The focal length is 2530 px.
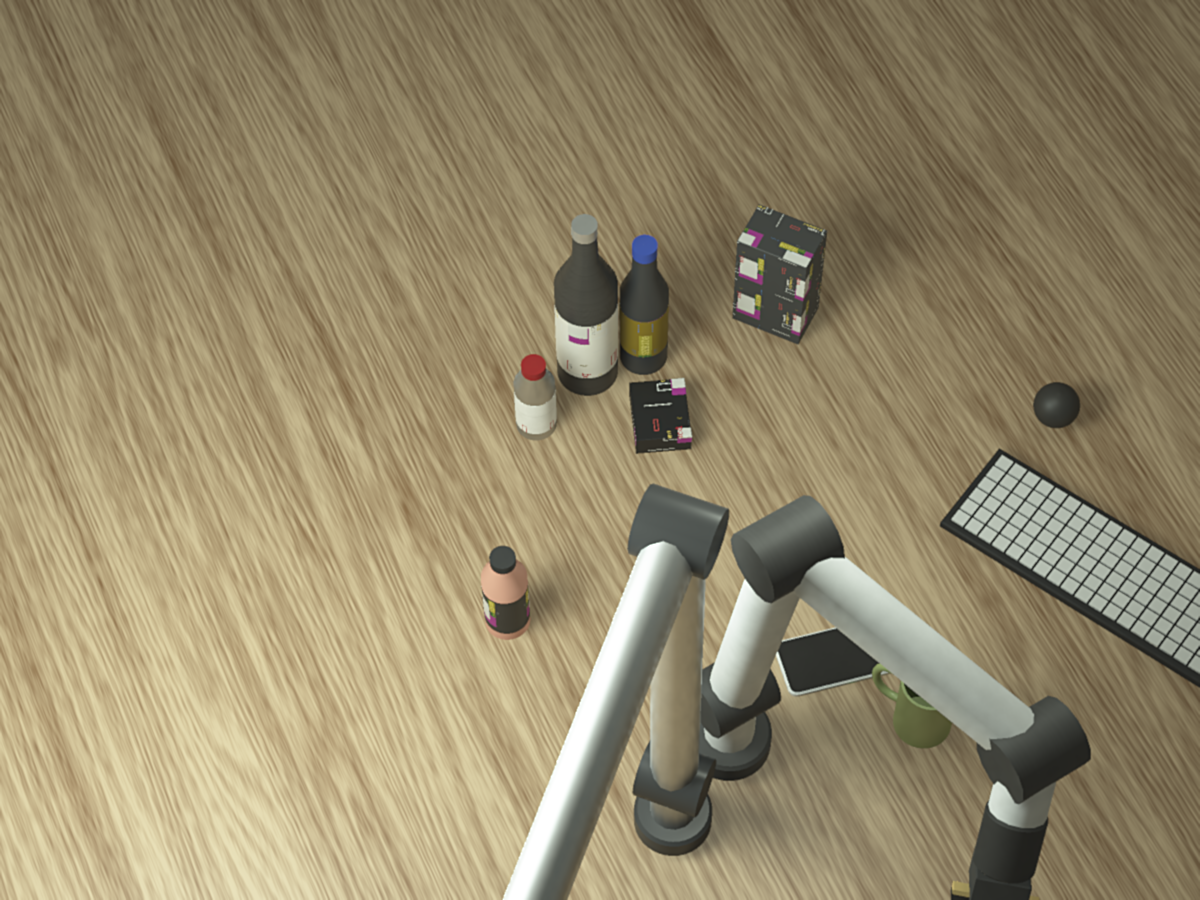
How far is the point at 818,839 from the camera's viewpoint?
9.236 ft

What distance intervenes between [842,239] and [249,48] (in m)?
0.85

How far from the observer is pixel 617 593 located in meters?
2.98

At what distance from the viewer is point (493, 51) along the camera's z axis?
3419mm

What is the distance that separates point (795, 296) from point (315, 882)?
35.83 inches

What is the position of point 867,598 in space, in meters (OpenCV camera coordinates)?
(0.250, 0.139, 2.363)

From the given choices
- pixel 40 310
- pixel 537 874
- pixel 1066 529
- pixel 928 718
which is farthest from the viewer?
pixel 40 310

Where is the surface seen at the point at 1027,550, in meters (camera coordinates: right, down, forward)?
(0.505, 0.119, 2.991)

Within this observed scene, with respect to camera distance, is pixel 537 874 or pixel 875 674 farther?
pixel 875 674

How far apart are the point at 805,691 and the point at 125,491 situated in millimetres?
854

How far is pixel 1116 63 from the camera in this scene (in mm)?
3399

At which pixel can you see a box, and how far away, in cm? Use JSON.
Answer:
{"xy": [778, 274], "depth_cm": 306.1}

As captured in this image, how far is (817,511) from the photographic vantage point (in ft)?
7.74

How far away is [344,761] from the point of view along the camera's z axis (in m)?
2.87

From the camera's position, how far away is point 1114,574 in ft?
9.74

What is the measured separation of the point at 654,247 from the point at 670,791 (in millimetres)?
655

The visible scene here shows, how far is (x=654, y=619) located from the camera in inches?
86.44
